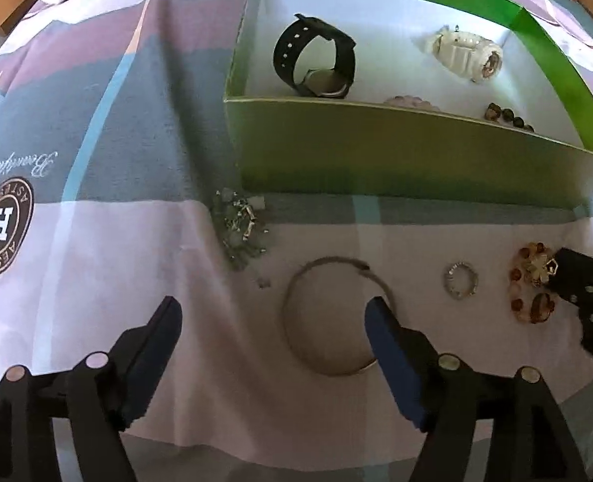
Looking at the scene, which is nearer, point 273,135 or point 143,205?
point 273,135

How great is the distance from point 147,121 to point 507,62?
0.363 m

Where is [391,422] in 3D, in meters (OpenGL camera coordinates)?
(0.050, -0.093, -0.132)

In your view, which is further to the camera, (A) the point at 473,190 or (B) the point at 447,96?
(B) the point at 447,96

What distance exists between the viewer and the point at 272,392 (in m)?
0.134

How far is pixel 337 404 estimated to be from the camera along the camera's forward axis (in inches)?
5.28

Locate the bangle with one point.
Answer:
(334, 315)

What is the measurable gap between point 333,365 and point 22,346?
0.188 metres

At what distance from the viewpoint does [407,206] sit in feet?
0.564

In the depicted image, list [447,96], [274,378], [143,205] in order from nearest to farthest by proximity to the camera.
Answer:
[274,378] → [143,205] → [447,96]

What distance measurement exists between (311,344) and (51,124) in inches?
10.22

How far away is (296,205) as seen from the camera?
16.8cm

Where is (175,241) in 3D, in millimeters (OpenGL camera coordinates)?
(-65, -1, -156)

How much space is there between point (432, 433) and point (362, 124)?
10.8cm

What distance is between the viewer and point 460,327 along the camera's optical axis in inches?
5.89

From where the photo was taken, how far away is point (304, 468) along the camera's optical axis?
0.397 feet

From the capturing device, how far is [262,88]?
0.197m

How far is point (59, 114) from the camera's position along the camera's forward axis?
0.186 m
